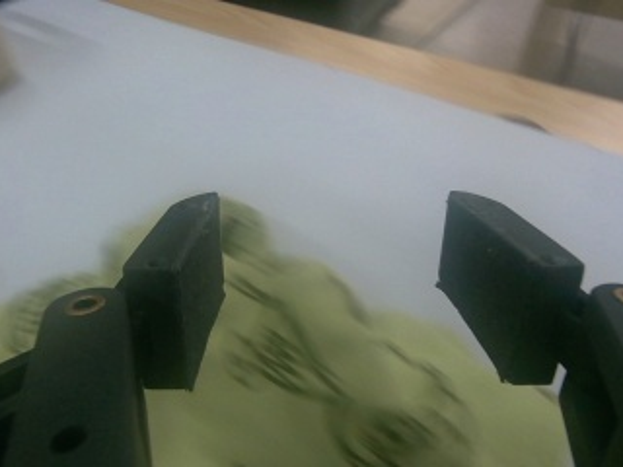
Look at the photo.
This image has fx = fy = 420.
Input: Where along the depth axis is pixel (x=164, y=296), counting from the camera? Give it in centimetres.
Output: 7.4 centimetres.
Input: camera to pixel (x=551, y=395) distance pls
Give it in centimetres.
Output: 17.4 centimetres.
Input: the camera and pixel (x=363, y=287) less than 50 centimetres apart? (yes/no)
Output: Yes.
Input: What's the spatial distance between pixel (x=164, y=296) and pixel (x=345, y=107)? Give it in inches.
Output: 10.6 inches.
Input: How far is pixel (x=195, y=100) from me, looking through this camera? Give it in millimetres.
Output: 329 millimetres.
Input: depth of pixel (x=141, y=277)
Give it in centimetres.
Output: 7.3 centimetres.
